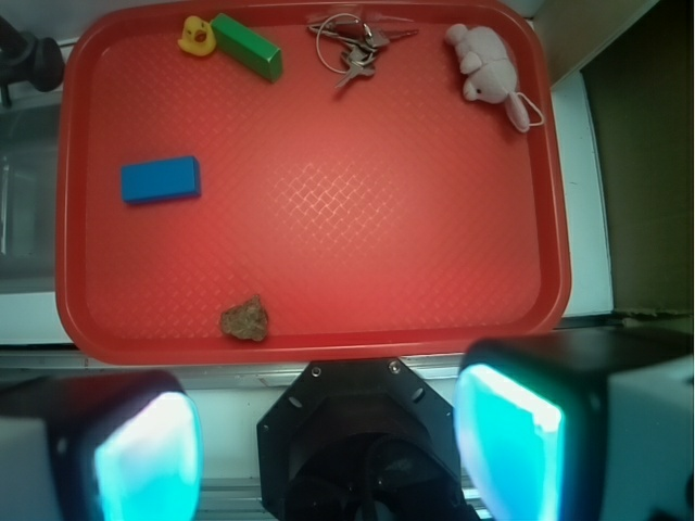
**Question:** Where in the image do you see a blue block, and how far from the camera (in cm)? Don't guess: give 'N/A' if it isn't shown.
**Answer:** (162, 179), 28.9 centimeters

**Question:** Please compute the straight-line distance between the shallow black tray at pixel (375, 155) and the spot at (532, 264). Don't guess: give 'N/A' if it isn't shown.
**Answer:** N/A

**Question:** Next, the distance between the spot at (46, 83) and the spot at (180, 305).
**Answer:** Approx. 24.3 centimeters.

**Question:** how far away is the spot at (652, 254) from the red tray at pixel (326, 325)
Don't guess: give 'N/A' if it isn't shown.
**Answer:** Approx. 26.7 centimeters.

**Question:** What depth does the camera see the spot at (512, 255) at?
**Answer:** Approx. 29.6 centimeters.

